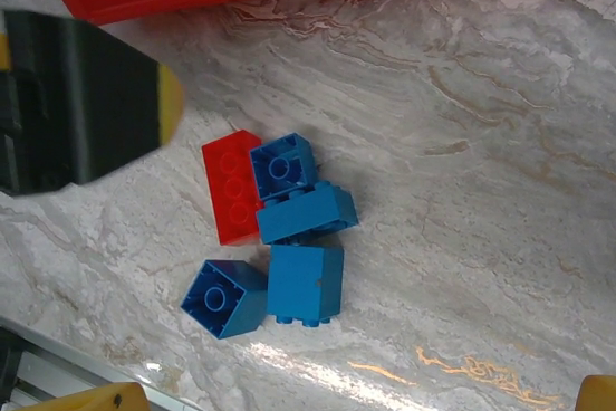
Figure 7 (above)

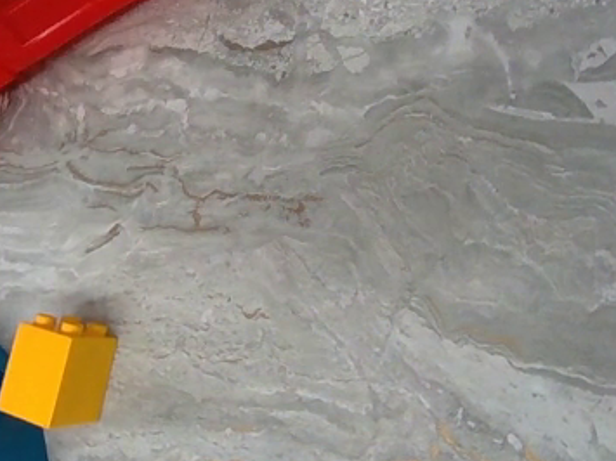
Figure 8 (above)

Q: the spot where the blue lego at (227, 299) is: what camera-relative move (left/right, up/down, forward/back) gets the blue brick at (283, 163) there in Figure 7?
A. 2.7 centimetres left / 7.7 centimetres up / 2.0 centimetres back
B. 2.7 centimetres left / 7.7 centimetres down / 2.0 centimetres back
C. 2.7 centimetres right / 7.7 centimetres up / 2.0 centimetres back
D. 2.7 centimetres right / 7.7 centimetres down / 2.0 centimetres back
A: B
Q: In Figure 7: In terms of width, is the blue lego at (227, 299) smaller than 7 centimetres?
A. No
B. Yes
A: B
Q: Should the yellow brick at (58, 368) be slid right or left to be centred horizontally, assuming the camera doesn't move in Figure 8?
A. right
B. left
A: A
